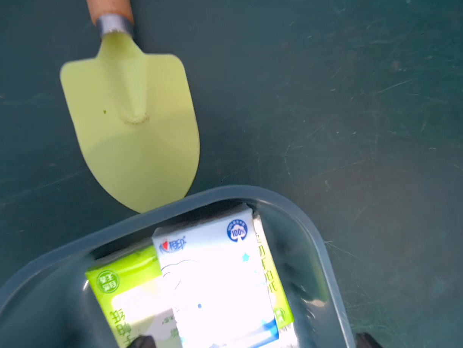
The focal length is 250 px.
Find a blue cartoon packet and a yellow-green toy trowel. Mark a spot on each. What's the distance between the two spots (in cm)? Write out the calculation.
Blue cartoon packet: pixel (213, 280), depth ~ 13.2 cm
Yellow-green toy trowel: pixel (125, 88), depth ~ 15.1 cm
Difference across the image ~ 11.4 cm
Depth difference = 15.1 - 13.2 = 1.9 cm
Total distance = sqrt(difference across the image**2 + depth difference**2) = sqrt(11.4**2 + 1.9**2) = 11.6 cm
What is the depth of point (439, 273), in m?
0.229
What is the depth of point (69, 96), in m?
0.148
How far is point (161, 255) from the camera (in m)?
0.127
